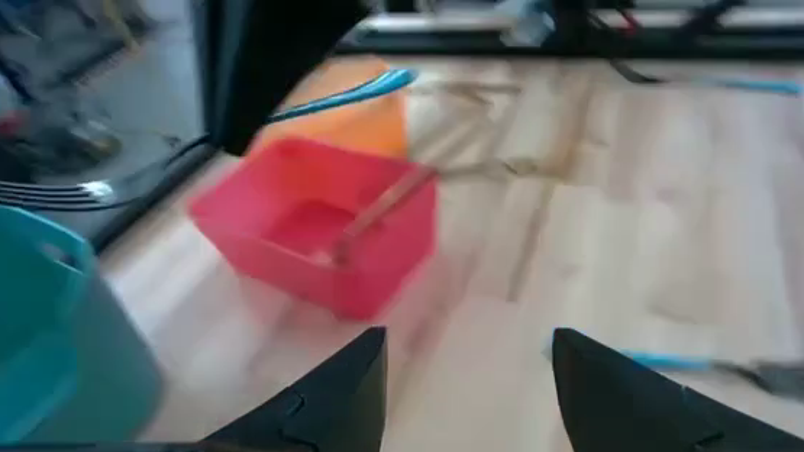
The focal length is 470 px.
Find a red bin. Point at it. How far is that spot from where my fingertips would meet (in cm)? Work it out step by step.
Where the fingertips would meet: pixel (472, 347), depth ≈ 11.0 cm
Red bin: pixel (274, 215), depth ≈ 45.8 cm
Forward = object depth - fingertip depth = 45.8 - 11.0 = 34.8 cm
Right of the fingertips ≈ -16.1 cm
Down from the fingertips ≈ -6.8 cm
Total distance = √(forward² + right² + down²) = √(34.8² + (-16.1)² + (-6.8)²) = 38.9 cm
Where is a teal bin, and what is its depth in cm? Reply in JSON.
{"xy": [78, 390], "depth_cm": 26.6}
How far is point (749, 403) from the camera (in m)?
0.276
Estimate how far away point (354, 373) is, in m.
0.080
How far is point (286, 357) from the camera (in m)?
0.346
